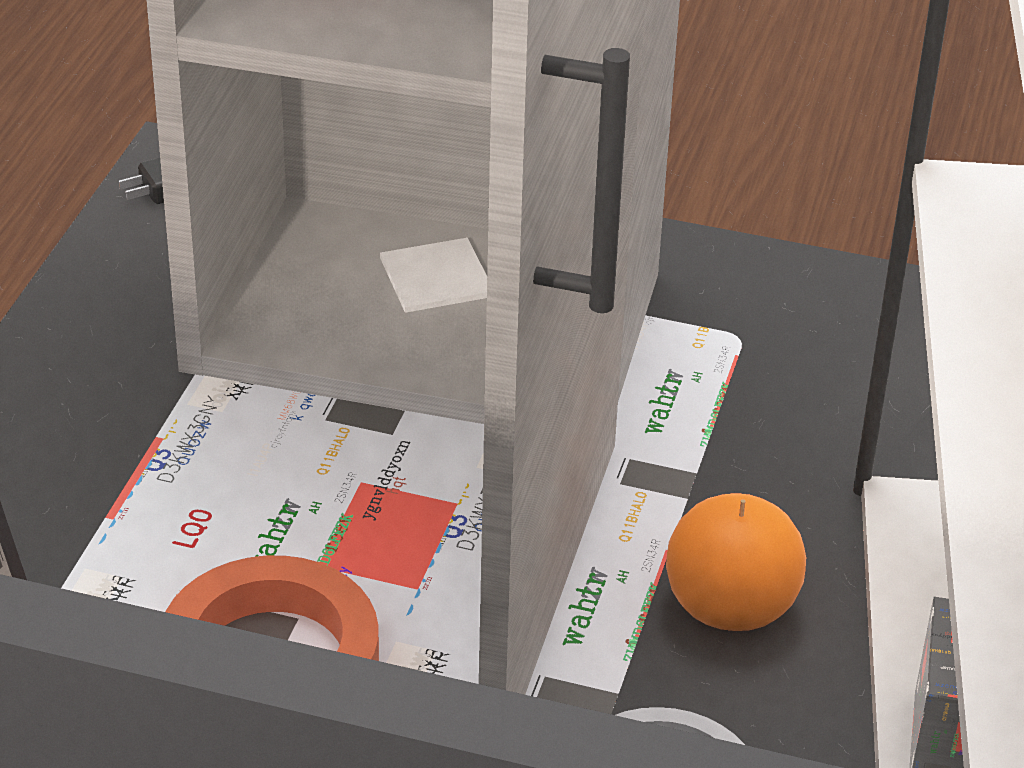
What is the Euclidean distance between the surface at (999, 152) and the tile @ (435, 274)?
Close to 1.45 metres.
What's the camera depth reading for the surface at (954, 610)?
Its depth is about 0.97 metres.
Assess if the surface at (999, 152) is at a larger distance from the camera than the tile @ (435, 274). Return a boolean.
True
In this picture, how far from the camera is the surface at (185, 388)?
That's 1.42 metres.
